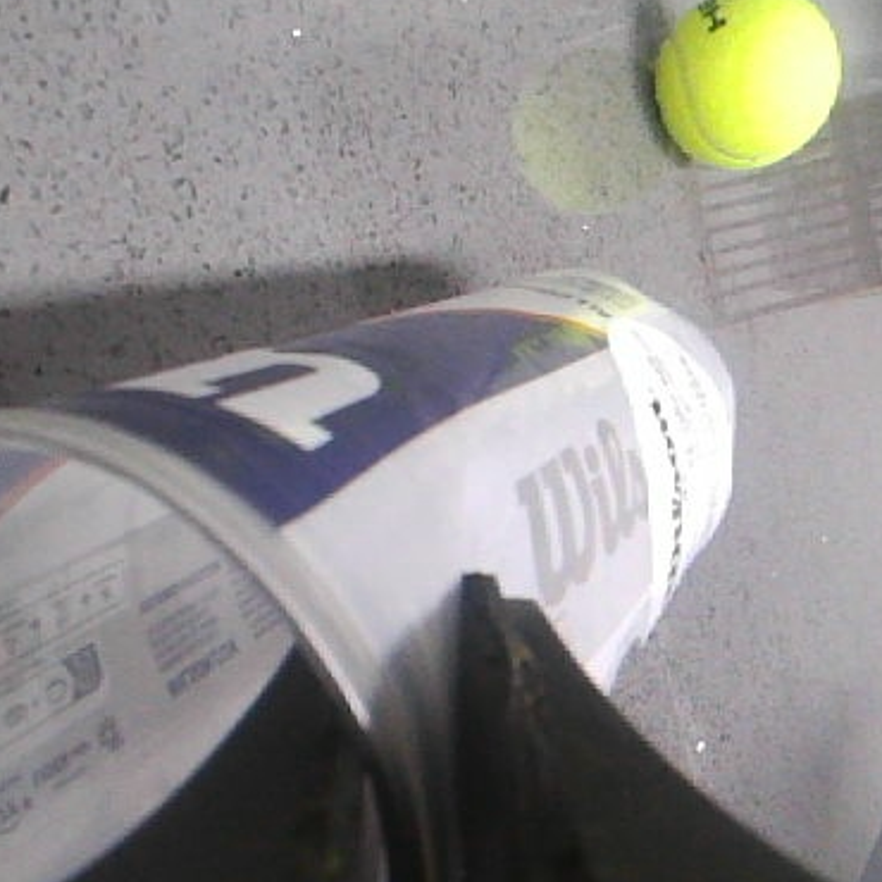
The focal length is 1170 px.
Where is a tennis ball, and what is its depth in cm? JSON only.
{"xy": [747, 75], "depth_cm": 39.9}
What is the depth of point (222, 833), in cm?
7.5
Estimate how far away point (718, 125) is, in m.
0.41
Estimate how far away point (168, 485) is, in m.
0.10
